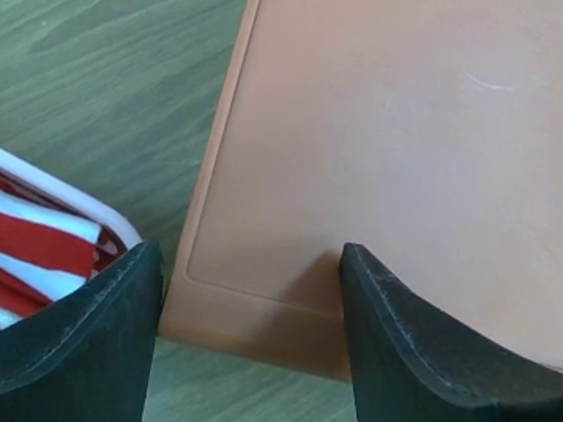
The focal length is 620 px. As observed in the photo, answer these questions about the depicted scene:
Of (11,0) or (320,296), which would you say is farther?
(11,0)

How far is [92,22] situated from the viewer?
0.296 metres

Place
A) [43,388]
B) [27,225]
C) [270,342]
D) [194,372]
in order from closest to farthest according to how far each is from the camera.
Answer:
[43,388]
[270,342]
[27,225]
[194,372]

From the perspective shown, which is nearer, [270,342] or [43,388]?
[43,388]

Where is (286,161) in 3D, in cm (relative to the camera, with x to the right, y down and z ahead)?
(0.1, -1.3, 15.6)

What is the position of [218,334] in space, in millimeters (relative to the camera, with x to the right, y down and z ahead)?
(-15, 29, 149)

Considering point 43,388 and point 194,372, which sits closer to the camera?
point 43,388

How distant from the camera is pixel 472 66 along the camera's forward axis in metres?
0.164

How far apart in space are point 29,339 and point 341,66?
0.103 metres

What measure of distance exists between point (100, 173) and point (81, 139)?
0.019 meters

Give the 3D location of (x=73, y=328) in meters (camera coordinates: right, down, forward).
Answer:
(-0.031, 0.018, 0.094)

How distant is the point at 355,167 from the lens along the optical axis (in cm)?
15.8

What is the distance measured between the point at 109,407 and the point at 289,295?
61 mm

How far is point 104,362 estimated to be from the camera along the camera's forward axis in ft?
0.321

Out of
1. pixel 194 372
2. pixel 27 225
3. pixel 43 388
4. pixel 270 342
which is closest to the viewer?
pixel 43 388

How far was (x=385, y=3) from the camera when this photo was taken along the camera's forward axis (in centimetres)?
16.2

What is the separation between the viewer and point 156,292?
136mm

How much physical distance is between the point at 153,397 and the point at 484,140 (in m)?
0.194

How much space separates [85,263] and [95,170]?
0.259ft

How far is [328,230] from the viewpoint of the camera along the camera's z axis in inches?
6.14

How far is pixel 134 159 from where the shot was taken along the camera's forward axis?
0.960 ft

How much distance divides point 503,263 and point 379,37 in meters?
0.068

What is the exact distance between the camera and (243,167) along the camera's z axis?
0.154m
